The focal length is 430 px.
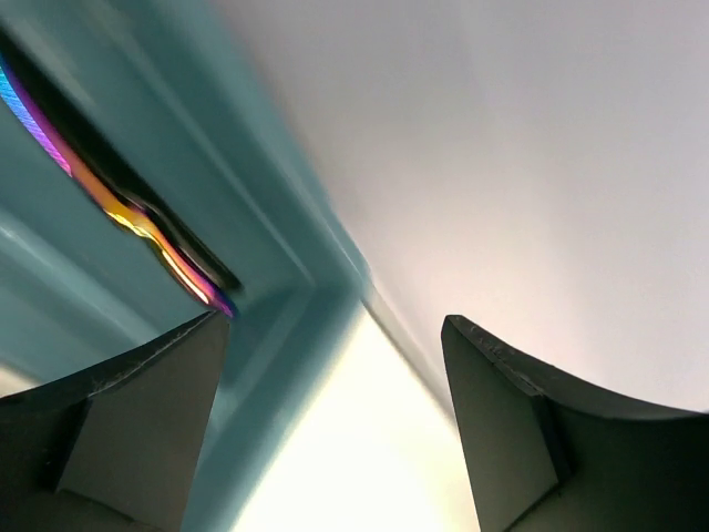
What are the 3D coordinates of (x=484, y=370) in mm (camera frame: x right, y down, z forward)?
(32, 24, 104)

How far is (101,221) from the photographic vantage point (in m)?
0.272

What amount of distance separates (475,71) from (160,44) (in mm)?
178

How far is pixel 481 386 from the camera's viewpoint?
4.20 inches

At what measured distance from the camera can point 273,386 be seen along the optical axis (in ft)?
0.892

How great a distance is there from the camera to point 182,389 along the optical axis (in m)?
0.112

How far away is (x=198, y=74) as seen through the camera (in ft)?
0.787

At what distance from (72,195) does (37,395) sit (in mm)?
226

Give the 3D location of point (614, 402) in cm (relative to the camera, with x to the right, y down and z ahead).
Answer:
(4.5, 2.2, 7.2)

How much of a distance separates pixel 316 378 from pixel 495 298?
0.247 meters

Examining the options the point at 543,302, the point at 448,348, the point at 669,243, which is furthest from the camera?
the point at 543,302

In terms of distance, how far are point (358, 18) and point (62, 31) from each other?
0.534 feet

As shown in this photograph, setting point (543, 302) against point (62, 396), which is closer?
point (62, 396)

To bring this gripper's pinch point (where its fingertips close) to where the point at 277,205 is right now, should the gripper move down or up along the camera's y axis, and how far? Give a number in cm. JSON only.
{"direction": "up", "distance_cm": 6.3}

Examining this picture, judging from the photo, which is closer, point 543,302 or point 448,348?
point 448,348

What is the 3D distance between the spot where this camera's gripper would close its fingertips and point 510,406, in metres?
0.073

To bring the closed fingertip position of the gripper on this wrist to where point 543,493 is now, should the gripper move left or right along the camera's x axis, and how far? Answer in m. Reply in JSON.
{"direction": "right", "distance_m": 0.039}

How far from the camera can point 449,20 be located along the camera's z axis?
235mm

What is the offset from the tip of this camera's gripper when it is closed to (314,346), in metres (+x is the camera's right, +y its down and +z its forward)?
(-0.018, 0.032, 0.136)

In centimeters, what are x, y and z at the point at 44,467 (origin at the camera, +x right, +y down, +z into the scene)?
(-4.4, 2.8, 6.2)

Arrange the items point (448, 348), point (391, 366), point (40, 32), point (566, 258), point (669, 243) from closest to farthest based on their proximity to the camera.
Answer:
point (448, 348)
point (40, 32)
point (669, 243)
point (566, 258)
point (391, 366)

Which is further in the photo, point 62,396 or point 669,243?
point 669,243

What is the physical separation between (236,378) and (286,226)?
11.0 cm

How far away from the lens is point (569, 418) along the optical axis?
0.065 metres

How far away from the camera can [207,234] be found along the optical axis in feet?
1.036

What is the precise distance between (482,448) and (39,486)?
90 millimetres

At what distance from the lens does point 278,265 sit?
32.1 cm
